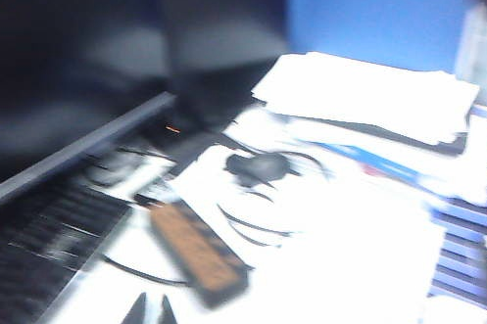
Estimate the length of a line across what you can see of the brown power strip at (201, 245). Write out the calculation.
Physical size ≈ 6.8 cm
Edges: (178, 263), (216, 235)
Size in pixels = √((216 - 178)² + (263 - 235)²) = 47 px
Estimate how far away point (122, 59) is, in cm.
67.4
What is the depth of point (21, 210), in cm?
68.5
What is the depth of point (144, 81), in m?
0.73
